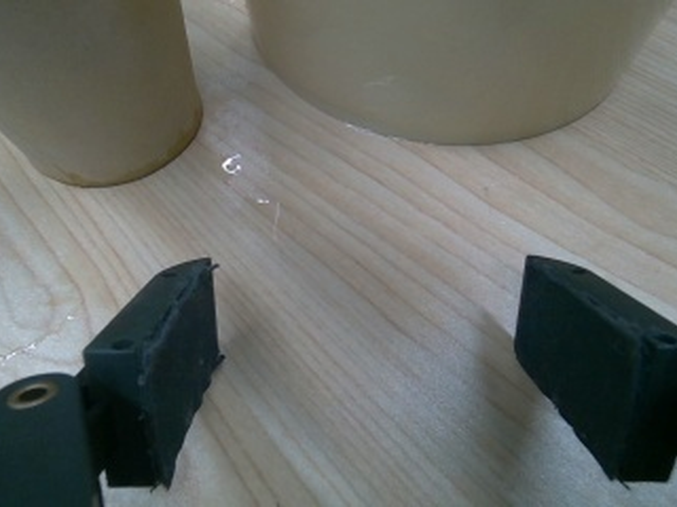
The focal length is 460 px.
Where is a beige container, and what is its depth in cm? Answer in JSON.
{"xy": [438, 70], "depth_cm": 11.6}
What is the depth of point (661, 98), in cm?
14.7
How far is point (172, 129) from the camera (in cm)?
12.6
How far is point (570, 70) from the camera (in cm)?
11.9
